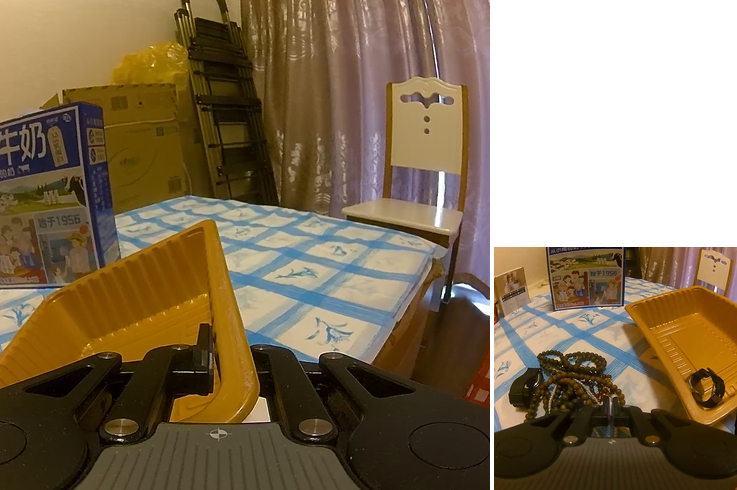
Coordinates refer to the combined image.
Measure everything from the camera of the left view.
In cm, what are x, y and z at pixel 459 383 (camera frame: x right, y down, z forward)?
(72.2, 44.9, 85.5)

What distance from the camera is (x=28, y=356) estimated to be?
219 mm

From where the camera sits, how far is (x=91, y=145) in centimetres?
43.3

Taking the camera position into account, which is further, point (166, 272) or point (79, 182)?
point (79, 182)

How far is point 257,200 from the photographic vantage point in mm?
1929

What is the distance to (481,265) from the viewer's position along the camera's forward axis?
1.211 metres

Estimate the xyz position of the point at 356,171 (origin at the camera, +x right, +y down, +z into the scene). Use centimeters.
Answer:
(55.6, -36.1, 154.5)

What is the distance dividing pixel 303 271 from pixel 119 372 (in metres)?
0.434

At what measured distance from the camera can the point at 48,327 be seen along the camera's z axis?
26.5cm

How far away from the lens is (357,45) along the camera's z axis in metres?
1.325

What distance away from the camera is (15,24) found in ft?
2.991

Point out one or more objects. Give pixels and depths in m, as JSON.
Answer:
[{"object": "white chair", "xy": [425, 168], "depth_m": 1.222}]

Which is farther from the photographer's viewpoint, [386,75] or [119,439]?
[386,75]

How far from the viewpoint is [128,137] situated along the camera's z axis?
0.924 meters

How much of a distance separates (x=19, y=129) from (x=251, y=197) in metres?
1.542

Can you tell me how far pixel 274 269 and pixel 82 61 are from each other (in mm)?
1338

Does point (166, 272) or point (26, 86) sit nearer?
point (166, 272)

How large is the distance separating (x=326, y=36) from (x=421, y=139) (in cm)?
70.5
